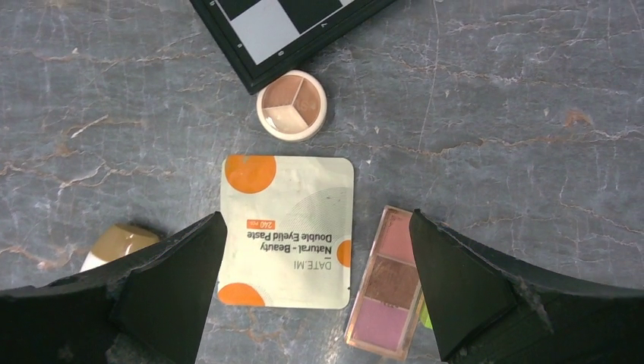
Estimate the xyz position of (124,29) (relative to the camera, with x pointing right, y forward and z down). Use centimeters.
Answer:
(-15.0, 25.0, -11.8)

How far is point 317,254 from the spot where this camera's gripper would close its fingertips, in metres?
0.100

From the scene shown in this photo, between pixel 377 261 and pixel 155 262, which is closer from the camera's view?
pixel 155 262

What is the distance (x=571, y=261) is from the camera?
0.237m

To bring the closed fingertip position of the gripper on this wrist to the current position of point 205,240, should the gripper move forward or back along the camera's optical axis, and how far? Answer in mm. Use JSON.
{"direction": "back", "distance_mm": 27}

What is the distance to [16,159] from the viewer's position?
25.7 centimetres

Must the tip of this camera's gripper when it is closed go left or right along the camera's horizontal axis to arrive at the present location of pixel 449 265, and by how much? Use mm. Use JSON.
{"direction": "right", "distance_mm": 43}

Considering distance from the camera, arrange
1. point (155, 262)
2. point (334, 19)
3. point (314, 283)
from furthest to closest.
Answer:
point (314, 283) → point (334, 19) → point (155, 262)

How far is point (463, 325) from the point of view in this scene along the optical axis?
0.095 m

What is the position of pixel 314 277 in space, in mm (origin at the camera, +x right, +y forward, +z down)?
(-5, 243, 70)

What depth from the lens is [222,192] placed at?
0.809ft

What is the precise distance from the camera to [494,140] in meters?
0.238

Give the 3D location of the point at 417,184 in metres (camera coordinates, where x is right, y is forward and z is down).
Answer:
(0.071, 0.241, 0.001)

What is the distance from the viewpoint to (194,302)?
11.2cm

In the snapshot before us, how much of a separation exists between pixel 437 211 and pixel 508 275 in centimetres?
17.0

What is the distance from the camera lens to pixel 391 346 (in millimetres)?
236

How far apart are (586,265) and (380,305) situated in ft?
0.503

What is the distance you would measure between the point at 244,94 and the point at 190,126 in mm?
48

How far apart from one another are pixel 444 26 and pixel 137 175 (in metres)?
0.257

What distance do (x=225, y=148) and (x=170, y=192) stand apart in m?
0.054

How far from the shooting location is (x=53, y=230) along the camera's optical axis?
256mm

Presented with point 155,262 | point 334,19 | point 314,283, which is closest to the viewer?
point 155,262

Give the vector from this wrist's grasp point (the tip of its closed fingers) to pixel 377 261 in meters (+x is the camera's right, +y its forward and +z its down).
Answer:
(0.042, 0.086, 0.039)

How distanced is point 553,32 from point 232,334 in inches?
12.81

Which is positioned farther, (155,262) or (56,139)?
(56,139)

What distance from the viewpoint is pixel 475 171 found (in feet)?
0.785
